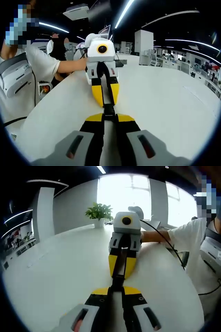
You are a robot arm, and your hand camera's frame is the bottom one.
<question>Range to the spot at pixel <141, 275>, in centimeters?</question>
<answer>around 14.9 centimeters</answer>
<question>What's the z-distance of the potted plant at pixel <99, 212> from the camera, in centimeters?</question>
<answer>around 80.0 centimeters</answer>
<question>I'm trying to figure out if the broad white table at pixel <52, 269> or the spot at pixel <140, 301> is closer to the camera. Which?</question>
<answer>the spot at pixel <140, 301></answer>
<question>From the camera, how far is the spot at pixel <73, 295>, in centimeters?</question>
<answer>around 10.1 centimeters</answer>
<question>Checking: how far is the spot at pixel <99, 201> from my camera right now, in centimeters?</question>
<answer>around 200.5 centimeters</answer>
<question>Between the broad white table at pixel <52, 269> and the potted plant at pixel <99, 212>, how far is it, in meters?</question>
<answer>around 0.848 meters</answer>
